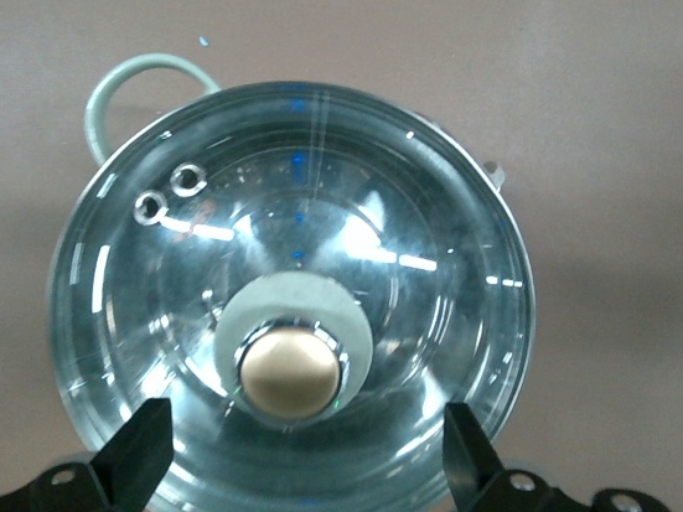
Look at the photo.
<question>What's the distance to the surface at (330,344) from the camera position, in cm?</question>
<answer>About 18.6 cm from the camera.</answer>
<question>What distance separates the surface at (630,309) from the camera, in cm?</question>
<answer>It's 39.4 cm away.</answer>
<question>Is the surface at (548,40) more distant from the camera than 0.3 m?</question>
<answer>Yes</answer>
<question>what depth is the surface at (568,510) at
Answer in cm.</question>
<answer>I'd estimate 10.4 cm.</answer>
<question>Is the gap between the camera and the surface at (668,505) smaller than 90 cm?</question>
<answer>Yes</answer>
